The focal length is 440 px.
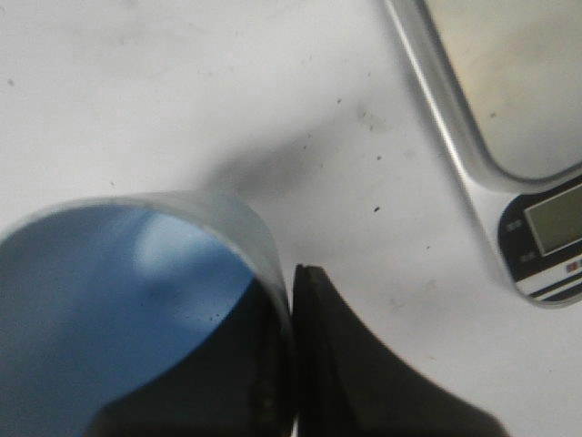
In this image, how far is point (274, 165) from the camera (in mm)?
201

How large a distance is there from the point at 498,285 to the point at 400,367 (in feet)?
0.498

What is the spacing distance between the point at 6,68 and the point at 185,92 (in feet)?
0.265

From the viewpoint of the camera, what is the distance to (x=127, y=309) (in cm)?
16.9

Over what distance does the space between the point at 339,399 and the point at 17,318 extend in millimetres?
101

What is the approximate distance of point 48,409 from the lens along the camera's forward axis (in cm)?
12.0

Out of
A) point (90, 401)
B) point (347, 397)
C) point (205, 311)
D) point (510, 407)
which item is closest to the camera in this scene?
point (347, 397)

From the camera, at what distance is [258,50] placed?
0.196 meters

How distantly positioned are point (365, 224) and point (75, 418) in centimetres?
13.1

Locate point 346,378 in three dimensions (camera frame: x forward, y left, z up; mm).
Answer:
(69, -8, -28)

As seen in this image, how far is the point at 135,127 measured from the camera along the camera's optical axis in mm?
202

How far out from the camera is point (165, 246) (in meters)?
0.192

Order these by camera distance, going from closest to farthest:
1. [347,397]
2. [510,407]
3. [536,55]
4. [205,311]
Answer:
[347,397], [536,55], [205,311], [510,407]

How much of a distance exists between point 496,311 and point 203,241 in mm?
137

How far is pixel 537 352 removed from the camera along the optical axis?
0.208m

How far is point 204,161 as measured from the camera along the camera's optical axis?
0.202 meters

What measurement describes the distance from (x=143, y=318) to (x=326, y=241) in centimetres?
8.4

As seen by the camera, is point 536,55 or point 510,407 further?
point 510,407

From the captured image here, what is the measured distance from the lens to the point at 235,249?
0.125m

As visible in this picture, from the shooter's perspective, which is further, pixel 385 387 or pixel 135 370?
pixel 135 370

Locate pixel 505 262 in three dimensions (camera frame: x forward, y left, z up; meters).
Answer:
(0.183, -0.087, -0.026)

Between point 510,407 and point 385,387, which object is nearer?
point 385,387

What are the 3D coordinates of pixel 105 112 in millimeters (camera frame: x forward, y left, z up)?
(201, 83, 38)
